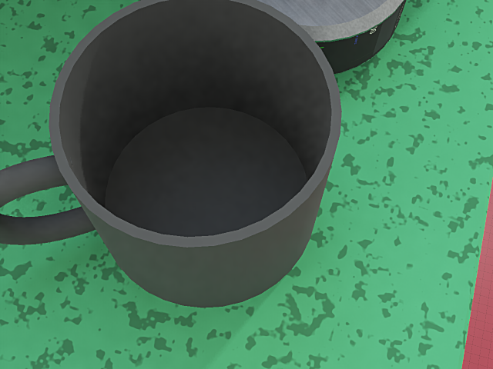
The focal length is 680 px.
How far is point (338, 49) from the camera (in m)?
0.27
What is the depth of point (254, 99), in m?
0.27
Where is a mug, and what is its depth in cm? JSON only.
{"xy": [188, 147], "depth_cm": 27.9}
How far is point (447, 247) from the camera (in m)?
0.27
